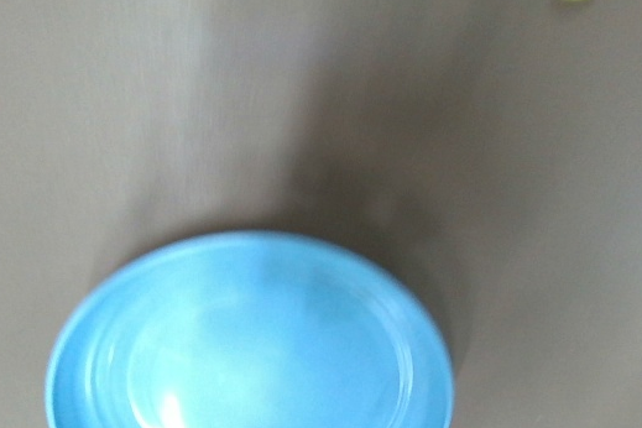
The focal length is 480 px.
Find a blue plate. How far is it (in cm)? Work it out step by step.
Pixel: (228, 334)
Opposite edges: (46, 387), (446, 348)
Apparent span = √((446 − 46)² + (387 − 348)²) = 402 px
Actual span ≈ 18.4 cm
Distance from the camera = focal length × actual span / apparent span = 480 × 18.4 / 402 = 22.0 cm
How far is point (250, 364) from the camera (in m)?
0.246
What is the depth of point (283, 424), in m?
0.264
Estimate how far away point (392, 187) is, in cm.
21.8
